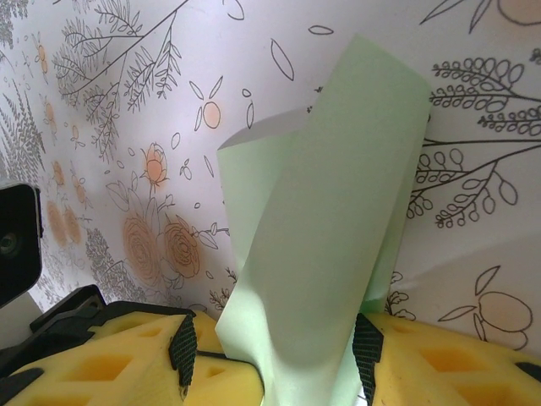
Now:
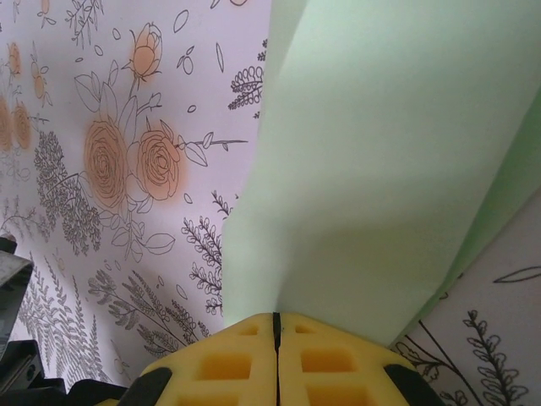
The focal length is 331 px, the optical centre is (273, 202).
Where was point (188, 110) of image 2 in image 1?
[195, 206]
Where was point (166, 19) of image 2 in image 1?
[165, 140]
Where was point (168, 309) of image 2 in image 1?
hidden
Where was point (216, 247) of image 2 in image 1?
hidden
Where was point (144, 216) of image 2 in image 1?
[180, 291]
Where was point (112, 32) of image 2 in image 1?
[127, 150]
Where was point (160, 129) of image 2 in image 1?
[177, 222]
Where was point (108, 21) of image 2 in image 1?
[123, 142]
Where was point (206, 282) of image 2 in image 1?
hidden
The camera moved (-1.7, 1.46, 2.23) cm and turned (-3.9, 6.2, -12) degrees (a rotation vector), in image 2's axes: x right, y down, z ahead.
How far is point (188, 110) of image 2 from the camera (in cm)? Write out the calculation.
Match in image 1: (195, 206)
Lens distortion: small
Without the rotation = (195, 206) rotated by (3.9, -6.2, 12) degrees = (159, 163)
Shift in y = 163 - 110 = 53 px
Pixels from centre = 163 - 202 = -39 px
Depth = (focal length * move down - pixels from centre * move ahead) / shift = (331 * 1.46 - (-39) * 2.23) / 53 = (483.26 - (-86.97)) / 53 = 570.23 / 53 = 10.8 cm
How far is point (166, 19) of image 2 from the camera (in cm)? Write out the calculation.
Match in image 1: (165, 140)
Lens distortion: small
Without the rotation = (165, 140) rotated by (3.9, -6.2, 12) degrees = (141, 87)
Shift in y = 87 - 19 = 68 px
Pixels from centre = 87 - 202 = -115 px
Depth = (focal length * move down - pixels from centre * move ahead) / shift = (331 * 1.46 - (-115) * 2.23) / 68 = (483.26 - (-256.45)) / 68 = 739.71 / 68 = 10.9 cm
